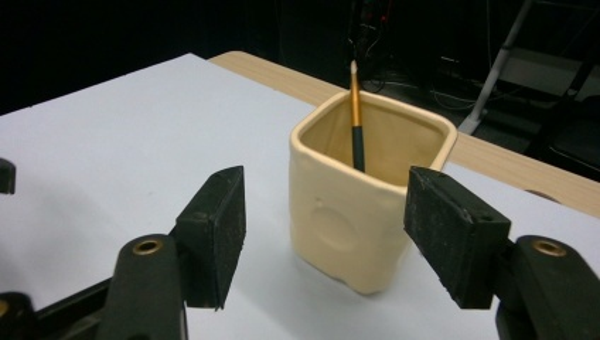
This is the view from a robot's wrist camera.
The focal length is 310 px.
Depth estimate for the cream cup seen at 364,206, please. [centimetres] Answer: I'd say 16 cm.
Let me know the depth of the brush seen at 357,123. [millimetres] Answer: Maybe 206 mm.
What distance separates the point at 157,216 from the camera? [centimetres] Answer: Roughly 27 cm.
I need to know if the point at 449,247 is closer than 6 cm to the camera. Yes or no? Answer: No.
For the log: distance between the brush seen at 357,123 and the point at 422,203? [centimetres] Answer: I get 12 cm.
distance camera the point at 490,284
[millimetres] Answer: I'd estimate 71 mm.
